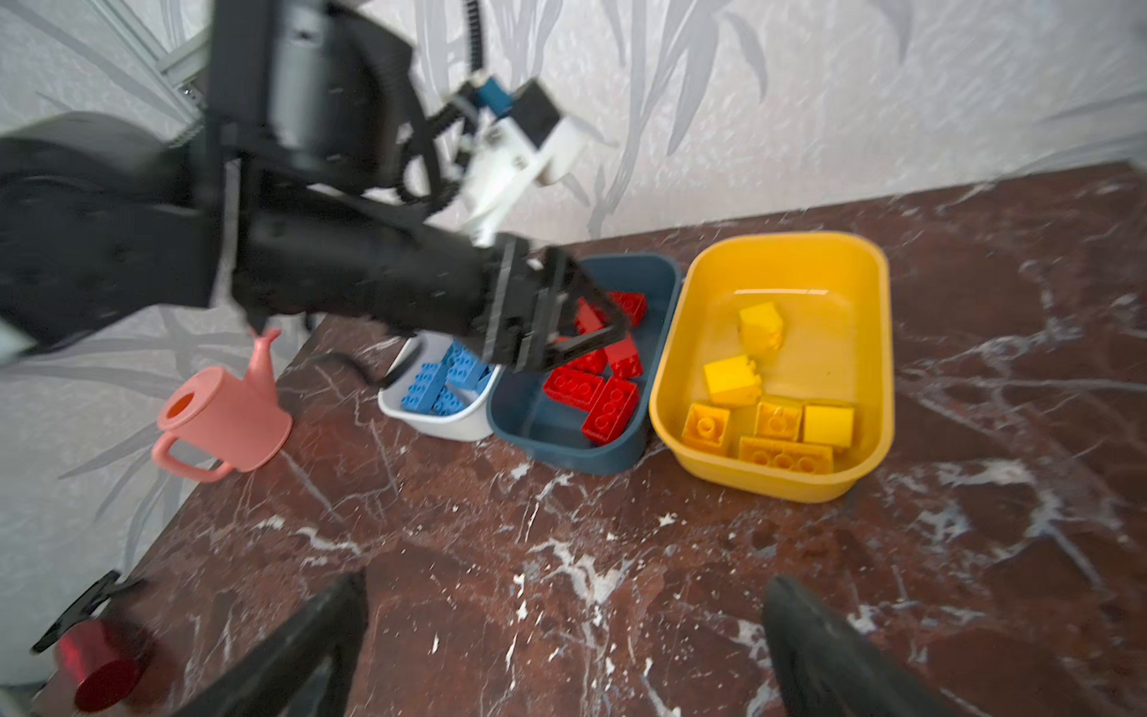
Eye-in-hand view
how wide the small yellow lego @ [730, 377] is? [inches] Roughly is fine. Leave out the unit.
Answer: 2
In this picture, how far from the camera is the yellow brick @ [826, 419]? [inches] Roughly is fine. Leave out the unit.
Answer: 13
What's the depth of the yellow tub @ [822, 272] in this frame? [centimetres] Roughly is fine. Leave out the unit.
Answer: 41
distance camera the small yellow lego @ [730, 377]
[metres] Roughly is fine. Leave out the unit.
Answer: 0.37
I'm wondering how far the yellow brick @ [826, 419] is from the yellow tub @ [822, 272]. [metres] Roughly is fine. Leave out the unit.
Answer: 0.16
